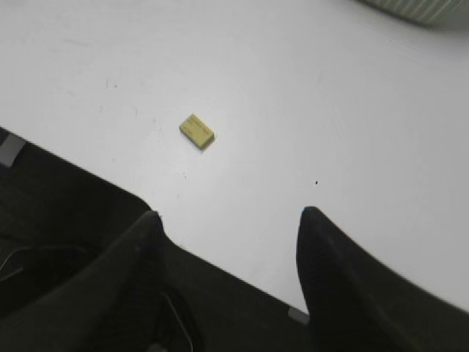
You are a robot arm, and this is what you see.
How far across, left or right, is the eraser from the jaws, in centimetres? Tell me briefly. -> 3.2 centimetres left, roughly.
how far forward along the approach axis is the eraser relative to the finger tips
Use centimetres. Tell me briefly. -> Approximately 25.0 centimetres.
